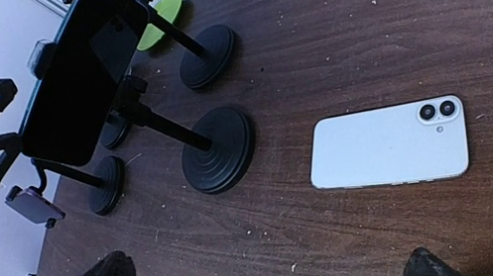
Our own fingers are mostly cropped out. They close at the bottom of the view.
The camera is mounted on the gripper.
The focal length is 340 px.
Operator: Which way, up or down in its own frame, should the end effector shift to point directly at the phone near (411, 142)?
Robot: Down.
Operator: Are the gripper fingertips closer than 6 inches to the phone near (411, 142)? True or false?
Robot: False.
